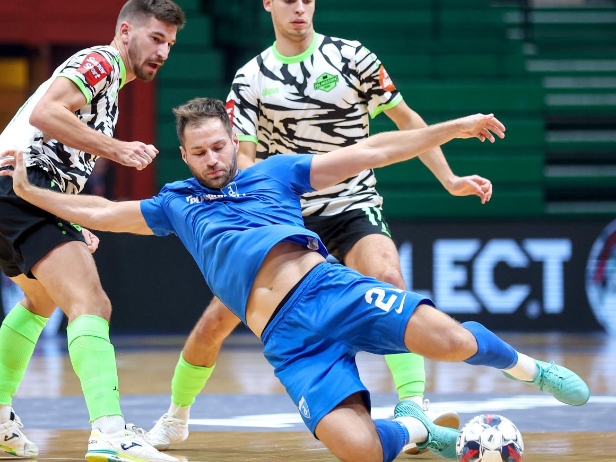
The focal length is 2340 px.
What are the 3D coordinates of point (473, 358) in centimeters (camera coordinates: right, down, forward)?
(62, 47, 873)

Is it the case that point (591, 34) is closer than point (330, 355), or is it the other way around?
point (330, 355)

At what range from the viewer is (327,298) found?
883 cm

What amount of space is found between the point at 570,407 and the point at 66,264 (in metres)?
4.68

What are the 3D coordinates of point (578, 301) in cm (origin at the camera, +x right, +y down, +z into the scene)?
(285, 74, 2477)

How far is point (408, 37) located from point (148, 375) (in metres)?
15.1

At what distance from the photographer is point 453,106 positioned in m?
29.6

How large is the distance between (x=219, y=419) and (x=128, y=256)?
12.7 metres

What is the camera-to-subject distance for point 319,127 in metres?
11.4

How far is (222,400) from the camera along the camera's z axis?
1455cm

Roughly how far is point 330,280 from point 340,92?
2.55 meters

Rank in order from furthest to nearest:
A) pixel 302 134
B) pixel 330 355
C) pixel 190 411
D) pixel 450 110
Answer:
pixel 450 110
pixel 190 411
pixel 302 134
pixel 330 355

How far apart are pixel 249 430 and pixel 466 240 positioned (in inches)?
523

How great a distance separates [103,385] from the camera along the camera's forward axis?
9.03m

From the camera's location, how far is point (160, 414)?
12.9 m

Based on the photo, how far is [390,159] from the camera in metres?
9.20

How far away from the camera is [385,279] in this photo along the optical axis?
10.5 metres

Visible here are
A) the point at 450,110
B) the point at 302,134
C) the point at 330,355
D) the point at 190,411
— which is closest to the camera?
the point at 330,355

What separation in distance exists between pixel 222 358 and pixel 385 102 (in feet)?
30.9

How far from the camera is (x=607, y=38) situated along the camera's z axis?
106 feet

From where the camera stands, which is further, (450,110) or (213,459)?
(450,110)

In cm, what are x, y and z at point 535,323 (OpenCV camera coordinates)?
(240, 97, 2479)

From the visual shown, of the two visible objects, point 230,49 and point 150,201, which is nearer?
point 150,201
